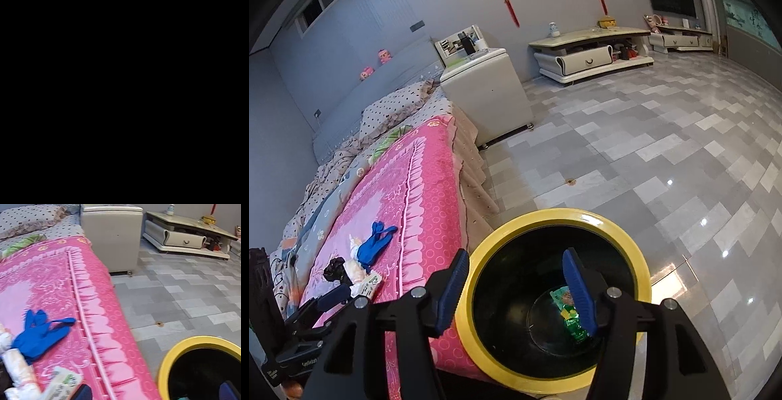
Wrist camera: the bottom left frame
Compute the depth of the green-and-white packet at (53, 393) in camera coordinates. In millimetres, please. Tell me briefly. It's about 156 mm away.
Compute the depth of the white cabinet at (112, 236) in camera coordinates. In millimetres, please. Tell me briefly. It's about 1225 mm away.
Compute the depth of the yellow-rimmed black bin at (212, 341) in camera coordinates. In millimetres, please. Tell me briefly. It's about 333 mm away.
Compute the depth of the blue glove at (40, 336) in camera coordinates. In millimetres, please. Tell me briefly. It's about 234 mm away.
Compute the depth of the pink blanket at (53, 285) in camera coordinates. In millimetres, please. Tell me briefly. It's about 393 mm away.
Compute the depth of the low TV stand at (188, 233) in camera coordinates. In millimetres, please. Tell me briefly. It's about 1891 mm away.
How far into the scene is the spot at pixel (223, 207), counting from the camera, in millimetres? Tell me briefly. Approximately 2300 mm.
